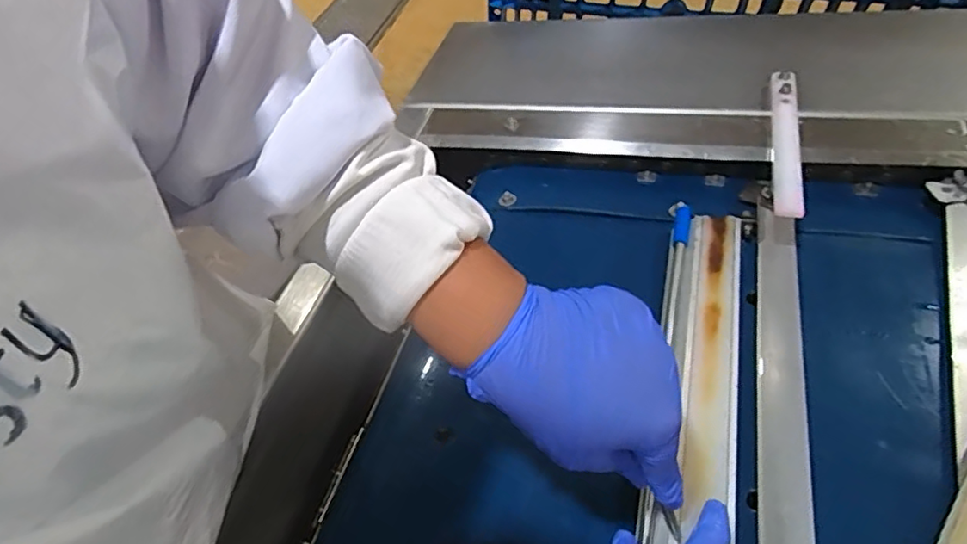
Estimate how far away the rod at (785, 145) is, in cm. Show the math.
Endpoints: (781, 71), (789, 218)
Real size ≈ 12.9 cm
Size in pixels = sqrt((789 - 781)^2 + (218 - 71)^2) = 147 px
Focal length ≈ 600 px
Depth = focal length * real size / size in pixels = 600 * 12.9 / 147 = 52.7 cm
